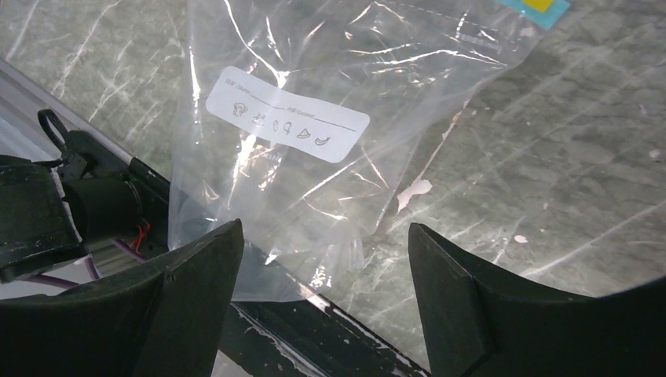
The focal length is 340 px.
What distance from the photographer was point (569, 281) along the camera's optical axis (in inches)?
9.34

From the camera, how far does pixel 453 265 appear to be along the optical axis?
0.303ft

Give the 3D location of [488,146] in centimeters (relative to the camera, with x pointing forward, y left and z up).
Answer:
(24.3, -10.7, 2.9)

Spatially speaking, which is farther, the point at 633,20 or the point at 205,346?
the point at 633,20

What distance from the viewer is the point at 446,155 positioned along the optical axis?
253 millimetres

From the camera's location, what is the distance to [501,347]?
6.5 cm

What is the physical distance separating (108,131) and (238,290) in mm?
220

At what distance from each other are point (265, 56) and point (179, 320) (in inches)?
9.75

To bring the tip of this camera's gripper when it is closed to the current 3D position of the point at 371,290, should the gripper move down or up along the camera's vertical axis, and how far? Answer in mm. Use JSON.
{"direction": "down", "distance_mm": 69}

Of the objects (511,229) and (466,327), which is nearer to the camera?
(466,327)

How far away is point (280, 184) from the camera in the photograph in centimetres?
29.4

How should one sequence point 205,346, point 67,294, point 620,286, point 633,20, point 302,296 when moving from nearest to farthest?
point 67,294 < point 205,346 < point 633,20 < point 620,286 < point 302,296

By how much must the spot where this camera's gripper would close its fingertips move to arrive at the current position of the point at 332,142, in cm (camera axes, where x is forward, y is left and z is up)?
(6.1, -0.2, 4.6)

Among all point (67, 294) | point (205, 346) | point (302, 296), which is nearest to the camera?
point (67, 294)

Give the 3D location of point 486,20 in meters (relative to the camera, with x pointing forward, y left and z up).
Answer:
(0.233, -0.102, 0.115)

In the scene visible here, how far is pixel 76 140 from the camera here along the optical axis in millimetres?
366

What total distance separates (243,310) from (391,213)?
175 millimetres

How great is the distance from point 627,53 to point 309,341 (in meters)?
0.320

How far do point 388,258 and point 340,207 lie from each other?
57 mm

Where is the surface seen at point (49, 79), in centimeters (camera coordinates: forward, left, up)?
(37.8, 32.4, 12.0)

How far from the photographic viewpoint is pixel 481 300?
0.074 meters

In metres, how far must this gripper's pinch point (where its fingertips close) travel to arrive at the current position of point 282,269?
0.174

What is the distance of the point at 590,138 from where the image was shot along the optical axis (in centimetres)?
22.2

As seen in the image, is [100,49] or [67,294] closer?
[67,294]

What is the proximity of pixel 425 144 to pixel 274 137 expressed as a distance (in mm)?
112

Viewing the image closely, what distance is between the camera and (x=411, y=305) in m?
0.277

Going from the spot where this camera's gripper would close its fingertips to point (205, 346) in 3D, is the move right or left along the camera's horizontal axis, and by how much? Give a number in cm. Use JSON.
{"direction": "left", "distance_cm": 3.7}
